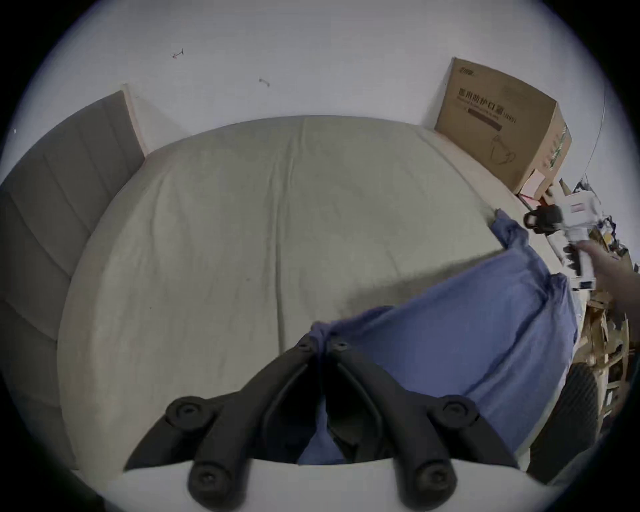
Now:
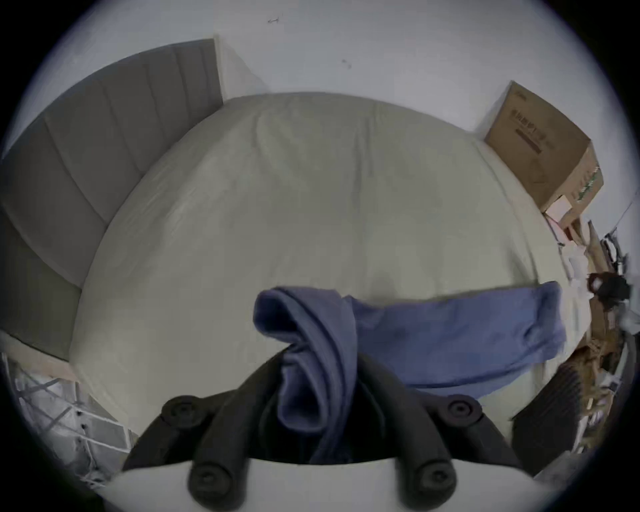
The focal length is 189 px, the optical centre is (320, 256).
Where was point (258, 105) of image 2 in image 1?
[174, 157]
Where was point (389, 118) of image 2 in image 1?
[321, 134]
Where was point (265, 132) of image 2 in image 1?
[168, 201]
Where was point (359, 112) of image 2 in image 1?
[283, 136]
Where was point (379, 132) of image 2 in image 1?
[306, 159]
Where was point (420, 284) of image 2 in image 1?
hidden
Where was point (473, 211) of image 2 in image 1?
[446, 244]
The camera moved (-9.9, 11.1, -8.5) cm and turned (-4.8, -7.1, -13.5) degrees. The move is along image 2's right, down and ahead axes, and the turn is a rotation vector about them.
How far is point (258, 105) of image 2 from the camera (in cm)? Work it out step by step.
Match in image 1: (174, 157)
Lens distortion: too large to triangulate
Depth ≈ 55.0 cm
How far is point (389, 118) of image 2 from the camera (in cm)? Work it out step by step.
Match in image 1: (321, 134)
Lens distortion: too large to triangulate
Depth ≈ 53.6 cm
